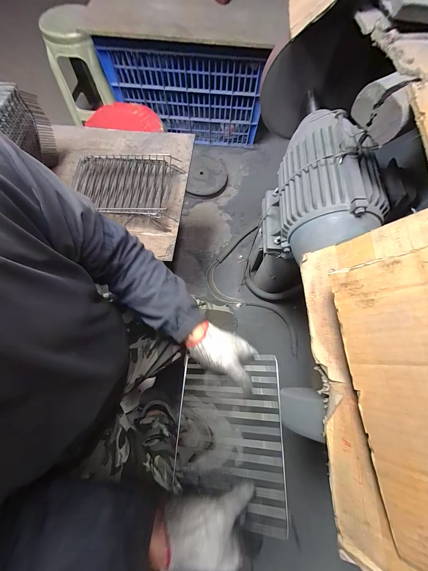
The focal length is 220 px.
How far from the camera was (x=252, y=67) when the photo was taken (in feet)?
3.374

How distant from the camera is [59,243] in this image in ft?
0.852

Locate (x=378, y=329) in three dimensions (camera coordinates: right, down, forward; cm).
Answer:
(16.8, 4.4, 22.0)

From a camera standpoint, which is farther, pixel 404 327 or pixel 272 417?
pixel 272 417

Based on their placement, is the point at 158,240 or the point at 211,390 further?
the point at 158,240

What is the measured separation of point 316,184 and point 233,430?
19.49 inches

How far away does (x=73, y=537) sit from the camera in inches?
11.08

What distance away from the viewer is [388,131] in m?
0.326

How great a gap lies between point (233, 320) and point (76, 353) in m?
0.430

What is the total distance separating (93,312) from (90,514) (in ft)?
0.907

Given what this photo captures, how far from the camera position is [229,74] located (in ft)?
3.458

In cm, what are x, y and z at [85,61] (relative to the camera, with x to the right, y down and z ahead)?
(-63.7, -111.5, 107.9)

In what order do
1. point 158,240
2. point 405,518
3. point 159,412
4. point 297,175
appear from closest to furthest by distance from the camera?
point 405,518, point 297,175, point 158,240, point 159,412

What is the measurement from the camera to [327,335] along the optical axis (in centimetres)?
29.9

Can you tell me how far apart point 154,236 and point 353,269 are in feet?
1.588

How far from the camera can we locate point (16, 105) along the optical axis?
55.3 centimetres

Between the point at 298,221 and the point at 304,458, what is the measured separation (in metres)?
0.863

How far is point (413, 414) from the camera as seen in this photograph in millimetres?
195

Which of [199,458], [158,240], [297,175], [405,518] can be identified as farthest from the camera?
[158,240]

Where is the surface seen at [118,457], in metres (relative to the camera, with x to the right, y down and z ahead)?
(-0.197, 0.354, 0.446)

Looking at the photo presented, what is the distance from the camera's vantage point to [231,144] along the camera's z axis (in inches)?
55.78

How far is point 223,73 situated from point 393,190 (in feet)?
3.530
